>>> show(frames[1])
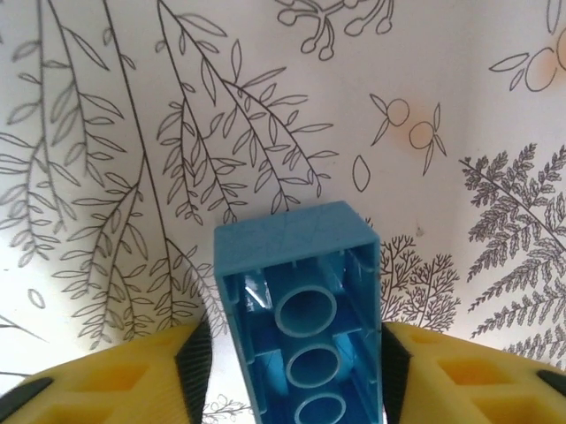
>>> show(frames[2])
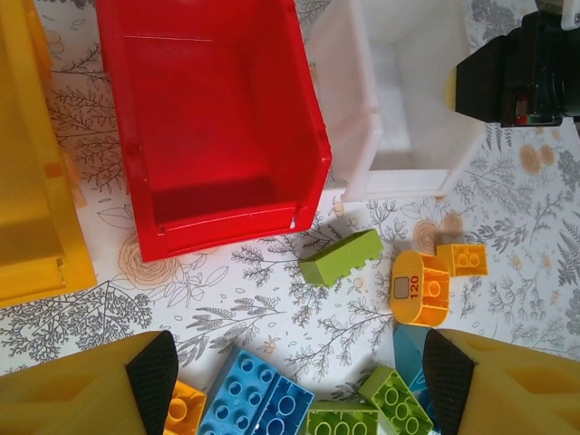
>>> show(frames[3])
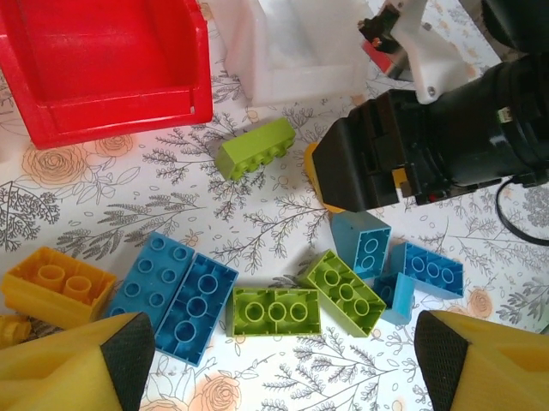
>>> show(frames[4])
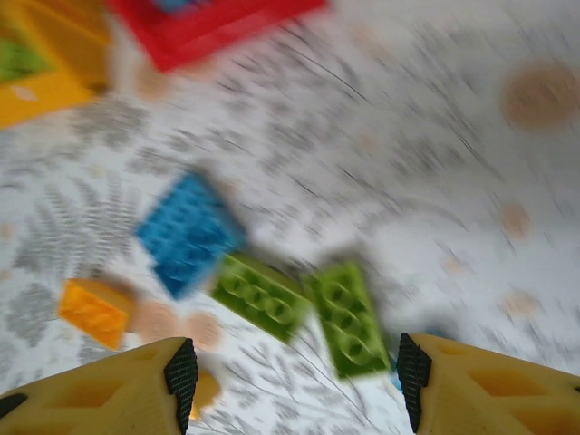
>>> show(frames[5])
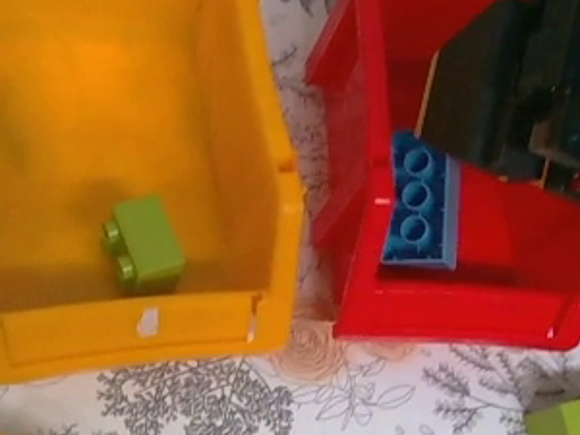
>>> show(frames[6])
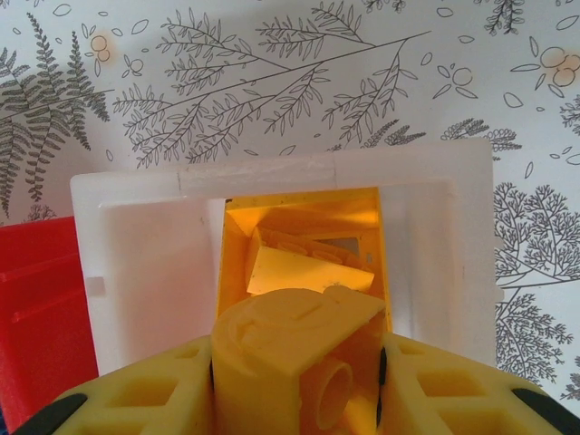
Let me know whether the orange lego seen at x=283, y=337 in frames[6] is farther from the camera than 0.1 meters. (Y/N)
N
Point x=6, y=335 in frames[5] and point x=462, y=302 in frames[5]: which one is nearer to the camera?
point x=6, y=335 in frames[5]
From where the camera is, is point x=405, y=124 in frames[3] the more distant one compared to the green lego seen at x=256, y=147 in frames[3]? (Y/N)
N
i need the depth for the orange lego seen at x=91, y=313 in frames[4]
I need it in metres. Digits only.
0.268
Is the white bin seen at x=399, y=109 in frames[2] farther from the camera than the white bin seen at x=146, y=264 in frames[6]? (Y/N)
Y
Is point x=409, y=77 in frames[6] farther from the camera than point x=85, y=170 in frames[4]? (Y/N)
N
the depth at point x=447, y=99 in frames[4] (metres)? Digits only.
0.204
